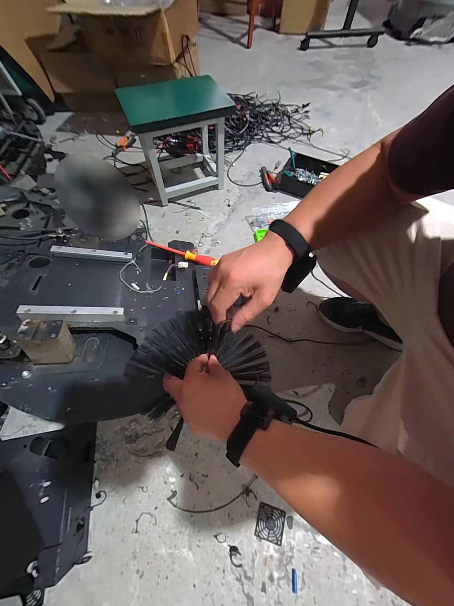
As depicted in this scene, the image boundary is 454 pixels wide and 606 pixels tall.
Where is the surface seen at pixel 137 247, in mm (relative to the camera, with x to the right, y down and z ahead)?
(-302, -188, 729)

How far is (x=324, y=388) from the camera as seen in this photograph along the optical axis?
60.8 cm

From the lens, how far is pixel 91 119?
1.25m

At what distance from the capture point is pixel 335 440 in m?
0.24

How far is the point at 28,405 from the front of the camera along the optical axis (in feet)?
1.21

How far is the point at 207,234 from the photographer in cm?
85.1

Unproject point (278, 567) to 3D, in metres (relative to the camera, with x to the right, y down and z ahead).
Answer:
(0.110, 0.561, 0.455)

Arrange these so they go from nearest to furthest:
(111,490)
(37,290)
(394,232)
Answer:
(394,232) → (37,290) → (111,490)

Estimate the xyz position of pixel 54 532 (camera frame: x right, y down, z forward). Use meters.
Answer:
(-0.330, 0.438, 0.411)

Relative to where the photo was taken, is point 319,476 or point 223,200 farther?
point 223,200

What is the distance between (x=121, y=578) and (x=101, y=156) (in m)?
1.52

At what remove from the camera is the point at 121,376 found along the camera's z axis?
1.444 feet

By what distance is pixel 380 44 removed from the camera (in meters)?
1.60

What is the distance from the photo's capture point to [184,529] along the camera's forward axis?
1.583 ft

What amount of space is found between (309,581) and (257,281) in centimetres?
64.6

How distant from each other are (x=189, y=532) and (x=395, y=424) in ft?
1.67

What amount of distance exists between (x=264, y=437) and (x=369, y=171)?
0.36 meters

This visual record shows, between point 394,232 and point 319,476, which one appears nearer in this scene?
point 319,476

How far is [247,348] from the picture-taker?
0.40 m

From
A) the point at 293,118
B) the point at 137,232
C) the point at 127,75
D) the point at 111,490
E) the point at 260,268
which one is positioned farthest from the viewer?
the point at 293,118

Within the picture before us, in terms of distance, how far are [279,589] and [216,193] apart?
3.921 ft

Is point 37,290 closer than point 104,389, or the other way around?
point 104,389

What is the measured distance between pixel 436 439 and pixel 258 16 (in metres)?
2.97
